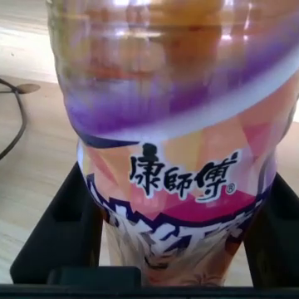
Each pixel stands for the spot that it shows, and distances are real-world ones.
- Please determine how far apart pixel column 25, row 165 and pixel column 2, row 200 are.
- 5.7 centimeters
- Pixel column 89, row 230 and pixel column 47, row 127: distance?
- 33.0 centimeters
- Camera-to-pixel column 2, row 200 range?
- 25.9 centimeters
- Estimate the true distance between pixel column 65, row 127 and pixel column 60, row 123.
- 1.5 centimeters
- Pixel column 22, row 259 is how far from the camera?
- 7.0 centimeters
